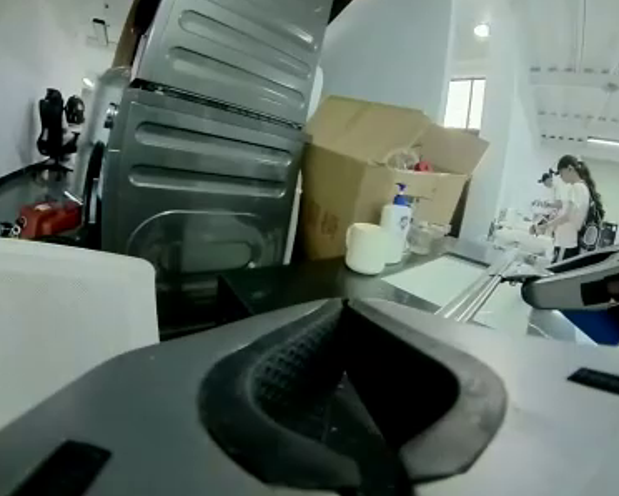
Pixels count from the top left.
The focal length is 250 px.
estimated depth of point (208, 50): 45.7 centimeters
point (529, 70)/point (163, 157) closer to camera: point (163, 157)
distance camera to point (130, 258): 36.3 centimeters
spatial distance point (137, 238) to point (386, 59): 167.2 centimeters
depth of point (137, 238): 55.9 centimeters
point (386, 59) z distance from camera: 127.7 centimeters
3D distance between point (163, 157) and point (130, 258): 27.6 centimeters
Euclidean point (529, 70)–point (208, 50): 413.5 centimeters
